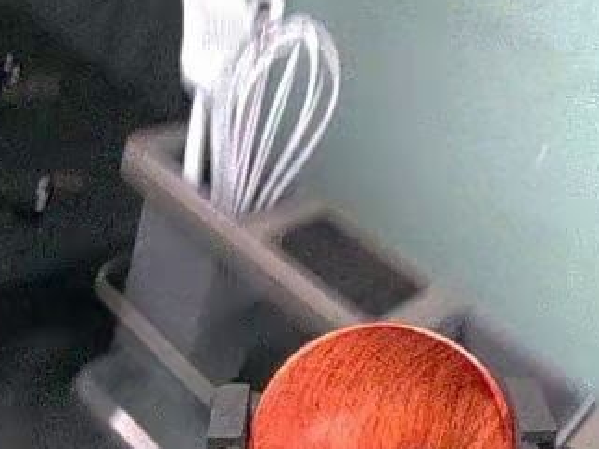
From where the camera stands, is the spot at (49, 448) or the spot at (138, 119) closer? spot at (49, 448)
Given 0.43 metres, is the spot at (562, 295) nearer the camera than that? (Y/N) N
Camera-wise, the spot at (104, 78) or the spot at (169, 384), which is closer? spot at (169, 384)
